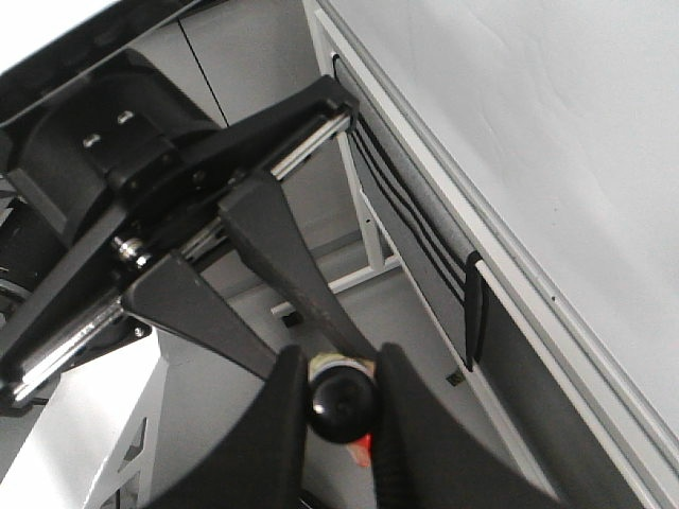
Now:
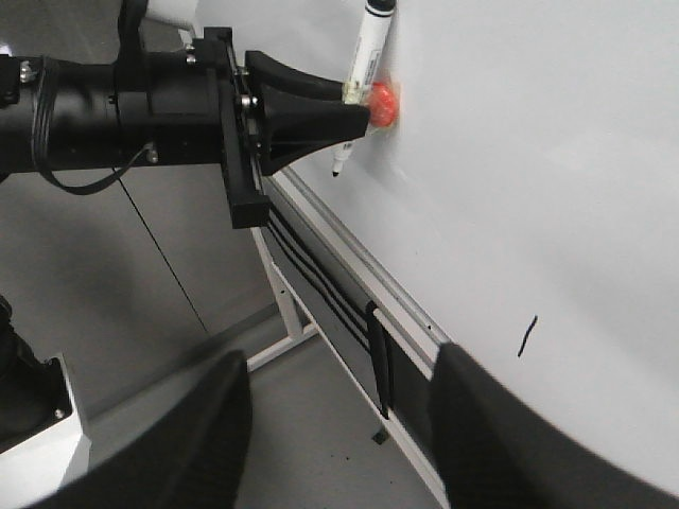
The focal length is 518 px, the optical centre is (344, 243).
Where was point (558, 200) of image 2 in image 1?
out of view
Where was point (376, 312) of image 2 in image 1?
[479, 264]
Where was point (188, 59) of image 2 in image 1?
moved
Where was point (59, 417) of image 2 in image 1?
[139, 335]
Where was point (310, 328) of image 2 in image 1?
[392, 260]
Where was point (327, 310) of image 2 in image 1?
[418, 251]
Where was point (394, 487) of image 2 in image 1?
hidden
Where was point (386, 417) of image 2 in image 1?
[469, 369]
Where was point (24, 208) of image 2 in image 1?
hidden
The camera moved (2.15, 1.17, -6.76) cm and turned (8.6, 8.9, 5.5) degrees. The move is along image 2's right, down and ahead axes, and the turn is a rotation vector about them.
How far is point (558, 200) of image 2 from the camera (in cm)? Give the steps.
Match in image 1: out of view, so can't triangulate
Depth: about 24.4 cm
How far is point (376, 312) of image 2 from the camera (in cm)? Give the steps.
Match in image 1: (479, 264)
Lens distortion: small
Without the rotation = (479, 264) rotated by (-8.6, -8.9, -5.5) degrees = (402, 332)
Disparity in x = 402 - 376 = 26 px
Pixels from centre = 402 - 344 = 58 px
Depth = (focal length * move right - pixels from centre * move ahead) / disparity = (518 * 2.15 - 58 * (-6.76)) / 26 = (1113.7 - (-392.08)) / 26 = 1505.78 / 26 = 57.9 cm
